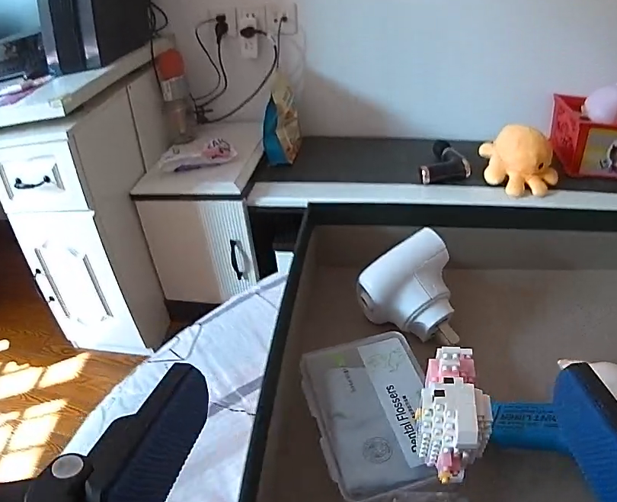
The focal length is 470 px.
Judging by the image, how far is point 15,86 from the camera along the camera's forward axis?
0.984m

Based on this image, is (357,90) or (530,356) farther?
(357,90)

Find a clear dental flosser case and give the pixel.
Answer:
(365, 415)

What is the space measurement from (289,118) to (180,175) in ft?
1.047

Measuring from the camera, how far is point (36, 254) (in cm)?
106.4

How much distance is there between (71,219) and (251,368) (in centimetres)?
87.0

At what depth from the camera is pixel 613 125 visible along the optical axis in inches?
38.62

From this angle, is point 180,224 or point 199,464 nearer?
point 199,464

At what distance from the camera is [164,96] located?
1200 mm

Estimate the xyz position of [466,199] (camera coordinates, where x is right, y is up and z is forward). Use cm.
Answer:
(35.0, 11.5, 100.0)

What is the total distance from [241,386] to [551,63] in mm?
1255

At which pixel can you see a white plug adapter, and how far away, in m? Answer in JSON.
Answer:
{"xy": [407, 289], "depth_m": 0.268}

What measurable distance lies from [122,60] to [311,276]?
0.964 meters

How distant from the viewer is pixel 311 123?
4.382 ft

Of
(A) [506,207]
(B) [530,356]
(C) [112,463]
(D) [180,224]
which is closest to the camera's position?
(C) [112,463]

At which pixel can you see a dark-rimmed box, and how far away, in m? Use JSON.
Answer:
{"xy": [266, 392], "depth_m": 0.208}

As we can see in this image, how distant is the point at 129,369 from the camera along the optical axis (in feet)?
3.964

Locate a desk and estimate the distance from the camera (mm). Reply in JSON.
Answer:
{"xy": [7, 117], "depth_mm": 844}

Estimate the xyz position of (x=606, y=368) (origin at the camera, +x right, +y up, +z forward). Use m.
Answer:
(0.150, -0.062, 0.200)

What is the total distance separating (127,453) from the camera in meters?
0.077

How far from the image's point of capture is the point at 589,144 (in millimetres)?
1019
